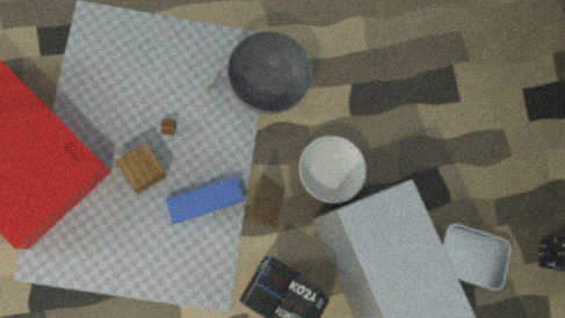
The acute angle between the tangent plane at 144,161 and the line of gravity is 90°.
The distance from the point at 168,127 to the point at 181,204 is 113 millimeters.
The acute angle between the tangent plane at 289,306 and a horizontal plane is 21°.
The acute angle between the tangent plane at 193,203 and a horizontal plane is 0°.
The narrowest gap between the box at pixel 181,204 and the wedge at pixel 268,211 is 12 millimeters.
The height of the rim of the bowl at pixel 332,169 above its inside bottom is 35 millimeters.
